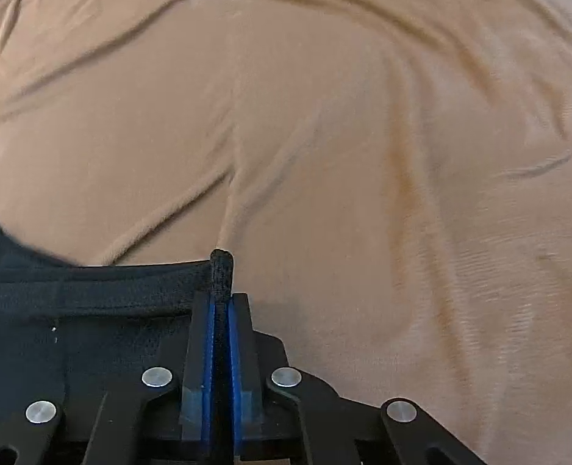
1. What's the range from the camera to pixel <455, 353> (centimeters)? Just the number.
11.8
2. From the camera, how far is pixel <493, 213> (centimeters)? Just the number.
14.3
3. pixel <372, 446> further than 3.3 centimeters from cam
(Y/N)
Y
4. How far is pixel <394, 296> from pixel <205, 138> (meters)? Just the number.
0.114
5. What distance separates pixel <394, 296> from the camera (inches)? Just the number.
5.2
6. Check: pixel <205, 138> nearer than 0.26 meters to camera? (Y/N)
Y
